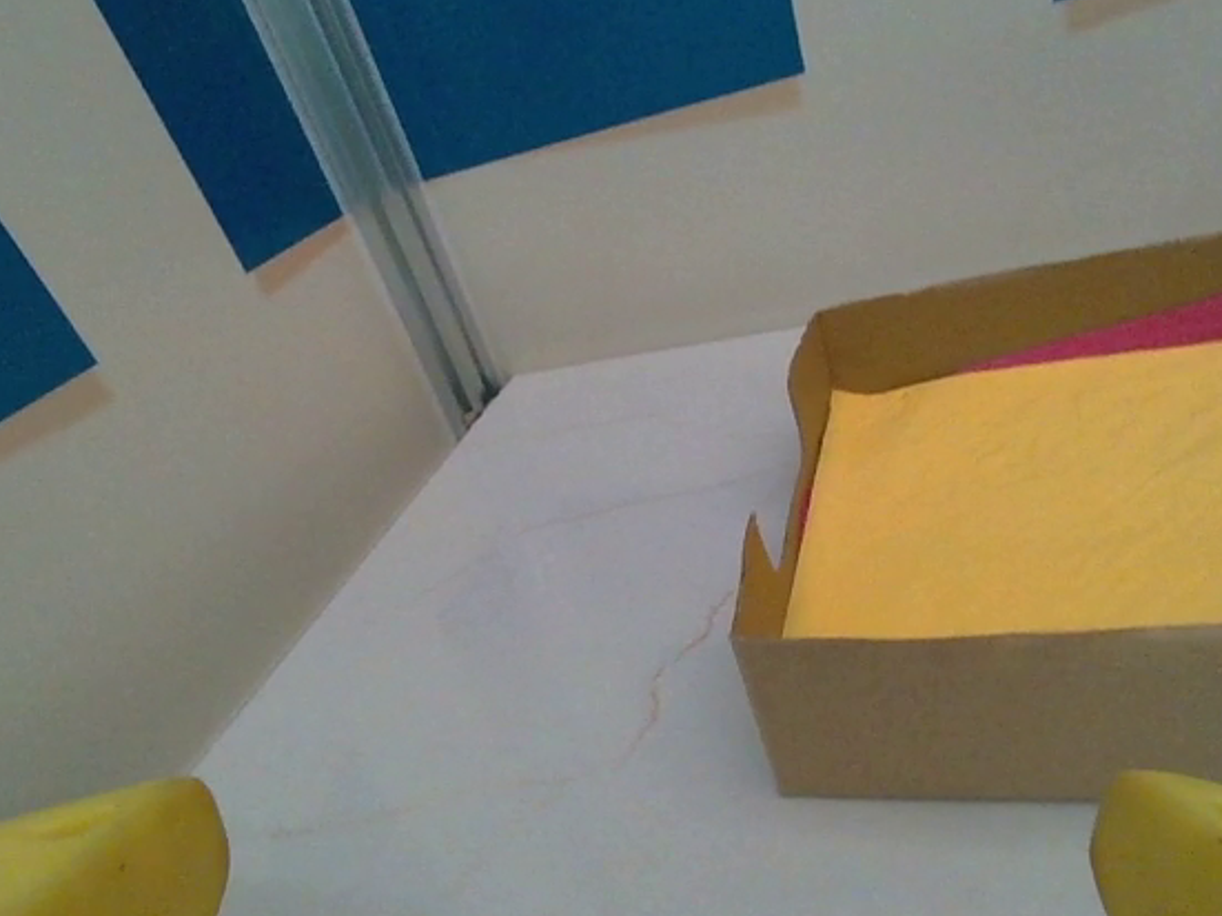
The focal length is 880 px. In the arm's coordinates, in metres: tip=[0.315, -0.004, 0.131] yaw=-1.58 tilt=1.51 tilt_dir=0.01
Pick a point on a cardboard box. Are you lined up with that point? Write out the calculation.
Cardboard box: at (1039, 721)
Spot straight below the gripper: below the image
Gap right in the image ≈ 0.068 m
Gap up in the image ≈ 0.083 m
Image right, in the arm's axes = (cos(yaw), sin(yaw)) = (cos(-1.58), sin(-1.58)) = (-0.009, -1.000)
Image up, in the arm's axes = (-sin(yaw), cos(yaw)) = (1.000, -0.009)
Move = gap right × image right + gap up × image up = 0.068 × (-0.009, -1.000) + 0.083 × (1.000, -0.009) = (0.082, -0.069) m
Target = tip + move = (0.315, -0.004) + (0.082, -0.069) = (0.397, -0.073) m
Distance to move = √(0.082² + (-0.069)²) = 0.107 m
Lined up (within 0.02 m)? 0.107 ≥ 0.02, so no
